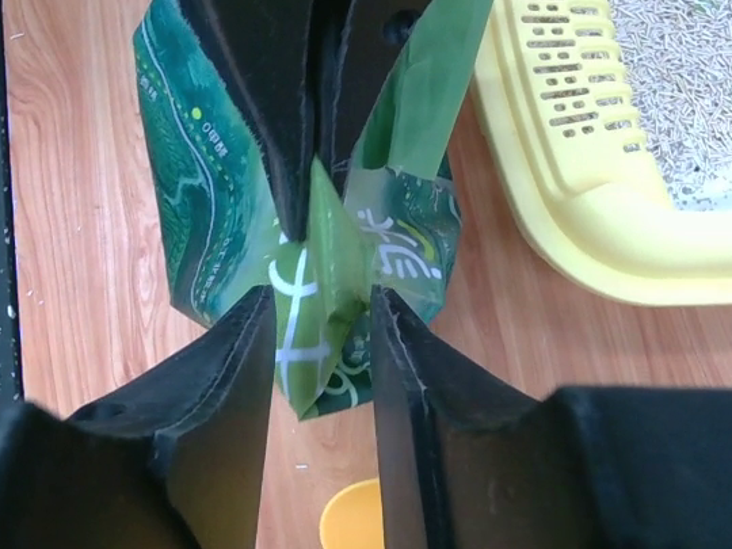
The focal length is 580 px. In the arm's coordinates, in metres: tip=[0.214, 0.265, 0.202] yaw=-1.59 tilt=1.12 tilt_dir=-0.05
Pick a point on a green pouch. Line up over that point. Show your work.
Green pouch: at (205, 160)
Where the gripper would land: (297, 302)
Gap right in the image ≈ -0.036 m
Gap up in the image ≈ 0.061 m
Image right, in the arm's axes = (cos(yaw), sin(yaw)) = (cos(-1.59), sin(-1.59)) = (-0.019, -1.000)
Image up, in the arm's axes = (-sin(yaw), cos(yaw)) = (1.000, -0.019)
Move = gap right × image right + gap up × image up = -0.036 × (-0.019, -1.000) + 0.061 × (1.000, -0.019) = (0.062, 0.035) m
Target = tip + move = (0.214, 0.265) + (0.062, 0.035) = (0.276, 0.300) m
Distance to move = √(0.062² + 0.035²) = 0.071 m
Already lined up (within 0.02 m)? 0.071 ≥ 0.02, so no
